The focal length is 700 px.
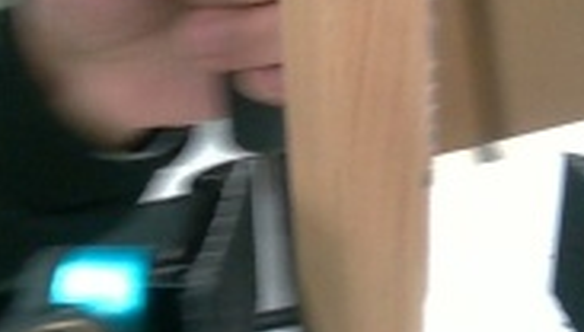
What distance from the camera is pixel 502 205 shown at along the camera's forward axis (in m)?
0.484

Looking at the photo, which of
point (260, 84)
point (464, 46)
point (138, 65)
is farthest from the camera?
point (464, 46)

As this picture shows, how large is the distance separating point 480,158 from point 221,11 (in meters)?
0.413

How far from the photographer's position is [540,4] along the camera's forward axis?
1753mm

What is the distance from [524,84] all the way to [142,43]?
1.756 metres

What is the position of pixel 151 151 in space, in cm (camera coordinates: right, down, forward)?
(-5.2, -0.5, 26.5)

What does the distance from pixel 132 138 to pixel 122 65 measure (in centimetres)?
3.2

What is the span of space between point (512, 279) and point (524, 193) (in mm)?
113

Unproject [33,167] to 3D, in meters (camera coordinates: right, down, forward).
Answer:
(-0.095, 0.001, 0.263)

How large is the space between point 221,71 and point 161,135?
6.0cm

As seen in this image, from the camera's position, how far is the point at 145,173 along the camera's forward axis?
10.65 inches

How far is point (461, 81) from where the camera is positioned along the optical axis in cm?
191.5

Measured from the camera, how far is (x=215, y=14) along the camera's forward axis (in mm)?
200

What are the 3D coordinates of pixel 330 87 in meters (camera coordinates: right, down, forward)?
(0.006, -0.012, 0.107)

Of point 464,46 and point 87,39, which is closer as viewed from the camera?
point 87,39

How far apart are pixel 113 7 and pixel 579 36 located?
178.7 centimetres

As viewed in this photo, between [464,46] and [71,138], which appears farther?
[464,46]

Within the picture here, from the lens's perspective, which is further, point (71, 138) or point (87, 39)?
point (71, 138)

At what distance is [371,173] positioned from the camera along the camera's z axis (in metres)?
0.110

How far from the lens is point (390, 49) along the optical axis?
0.341 ft

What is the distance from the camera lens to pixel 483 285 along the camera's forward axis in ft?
1.315

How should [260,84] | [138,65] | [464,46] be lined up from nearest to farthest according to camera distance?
[260,84] → [138,65] → [464,46]

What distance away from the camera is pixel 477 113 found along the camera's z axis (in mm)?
1951
